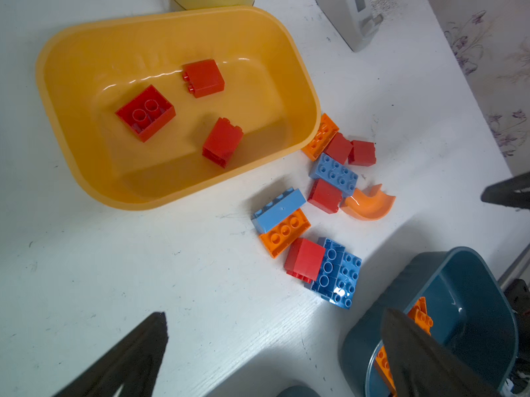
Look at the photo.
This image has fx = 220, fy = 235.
Q: Distance between end-effector fingertips and the yellow tub located at (101,61)?
A: about 277 mm
